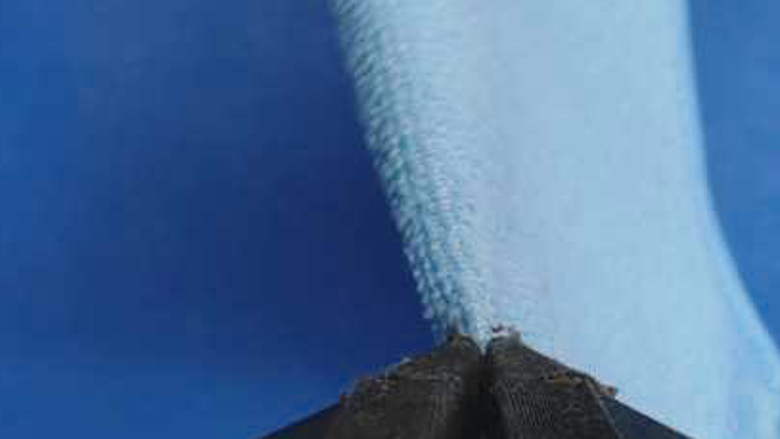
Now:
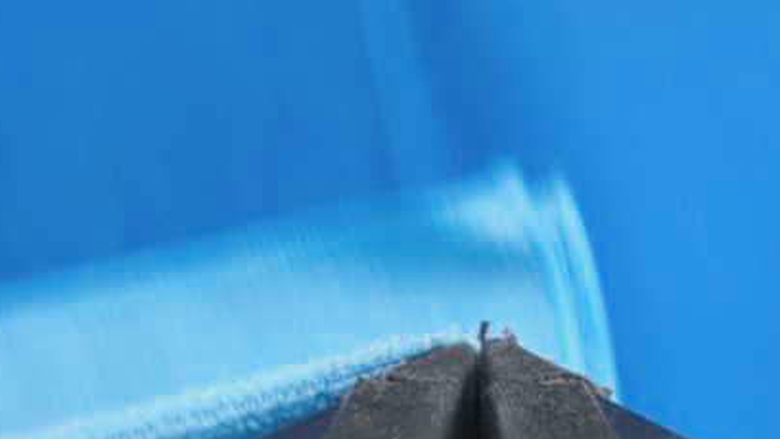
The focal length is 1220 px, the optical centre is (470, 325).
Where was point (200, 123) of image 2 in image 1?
out of view
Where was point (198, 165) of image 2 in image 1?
out of view
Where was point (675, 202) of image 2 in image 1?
out of view
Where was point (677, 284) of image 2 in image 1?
out of view
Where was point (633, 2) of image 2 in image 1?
out of view
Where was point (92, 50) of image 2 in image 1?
out of view
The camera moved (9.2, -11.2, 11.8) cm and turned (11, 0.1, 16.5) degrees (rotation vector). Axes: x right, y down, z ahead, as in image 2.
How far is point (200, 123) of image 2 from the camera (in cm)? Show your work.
Same point in image 1: out of view, so can't triangulate
Estimated depth ≈ 25.4 cm
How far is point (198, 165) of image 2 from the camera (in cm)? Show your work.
Same point in image 1: out of view, so can't triangulate
Estimated depth ≈ 25.1 cm
